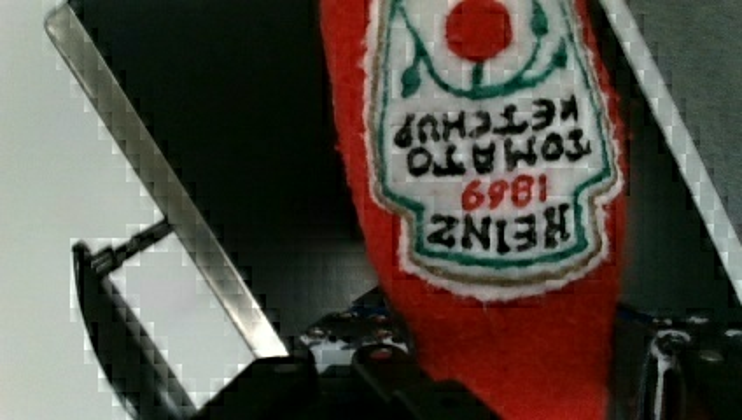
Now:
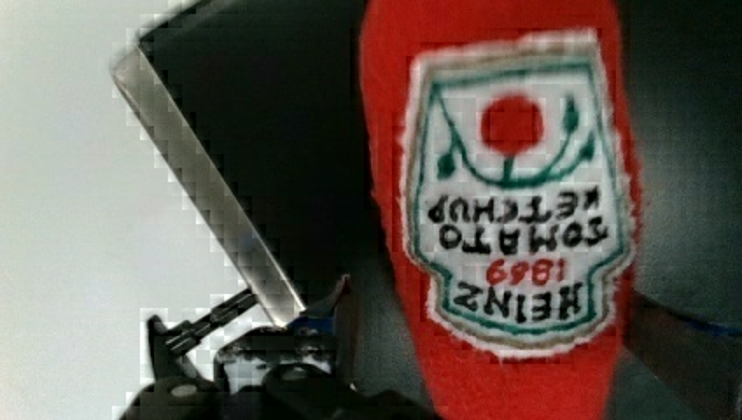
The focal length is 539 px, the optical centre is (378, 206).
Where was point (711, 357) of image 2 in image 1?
on the gripper
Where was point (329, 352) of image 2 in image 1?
on the gripper
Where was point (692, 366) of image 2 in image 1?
on the gripper
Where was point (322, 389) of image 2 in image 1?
on the gripper
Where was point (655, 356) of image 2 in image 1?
on the gripper
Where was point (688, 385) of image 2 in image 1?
on the gripper
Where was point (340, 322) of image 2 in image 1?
on the gripper
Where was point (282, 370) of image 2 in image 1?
on the gripper
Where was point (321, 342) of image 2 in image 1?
on the gripper
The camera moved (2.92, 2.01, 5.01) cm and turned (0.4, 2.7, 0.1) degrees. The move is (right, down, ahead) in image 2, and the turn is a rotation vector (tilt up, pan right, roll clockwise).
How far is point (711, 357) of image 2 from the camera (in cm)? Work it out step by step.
Same point in image 1: it moves with the camera, so can't triangulate
Depth by eye ≈ 12.3 cm
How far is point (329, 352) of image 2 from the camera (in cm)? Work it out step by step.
Same point in image 1: it moves with the camera, so can't triangulate
Depth by eye ≈ 11.4 cm
